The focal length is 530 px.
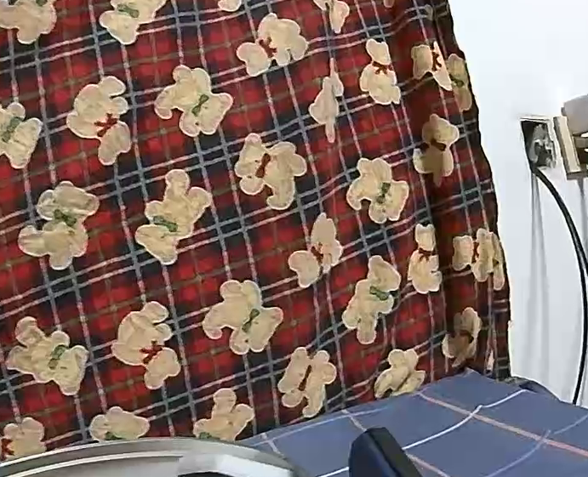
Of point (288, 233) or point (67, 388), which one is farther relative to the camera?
point (288, 233)

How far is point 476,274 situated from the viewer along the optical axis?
0.58 meters

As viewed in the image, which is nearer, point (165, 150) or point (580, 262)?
point (165, 150)

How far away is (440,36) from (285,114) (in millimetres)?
241

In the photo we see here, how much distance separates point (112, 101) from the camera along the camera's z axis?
1.451ft

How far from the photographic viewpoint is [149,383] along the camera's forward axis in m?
0.46

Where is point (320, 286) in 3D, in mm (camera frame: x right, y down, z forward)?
(27, 48, 529)

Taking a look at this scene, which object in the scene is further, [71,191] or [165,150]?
[165,150]

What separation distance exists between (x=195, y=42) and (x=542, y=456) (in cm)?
48.5

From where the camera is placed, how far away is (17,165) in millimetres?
404

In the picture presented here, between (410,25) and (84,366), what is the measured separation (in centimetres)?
51.4

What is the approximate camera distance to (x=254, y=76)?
510 mm

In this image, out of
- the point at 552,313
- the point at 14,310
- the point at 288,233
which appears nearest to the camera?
the point at 14,310

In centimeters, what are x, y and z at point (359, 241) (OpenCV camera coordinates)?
(7.0, 0.2, 55.8)

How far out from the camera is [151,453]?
342mm

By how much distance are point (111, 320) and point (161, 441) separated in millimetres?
146

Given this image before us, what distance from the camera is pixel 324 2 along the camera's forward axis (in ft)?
1.74

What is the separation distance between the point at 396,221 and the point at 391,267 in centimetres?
5.0

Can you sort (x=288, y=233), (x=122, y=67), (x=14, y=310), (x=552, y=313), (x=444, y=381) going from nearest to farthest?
(x=14, y=310)
(x=122, y=67)
(x=288, y=233)
(x=444, y=381)
(x=552, y=313)

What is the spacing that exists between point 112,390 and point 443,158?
0.43m

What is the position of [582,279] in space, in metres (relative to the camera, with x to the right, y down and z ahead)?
(0.406, 0.044, 0.647)

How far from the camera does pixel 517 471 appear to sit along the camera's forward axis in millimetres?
348

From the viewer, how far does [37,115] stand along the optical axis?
416 millimetres
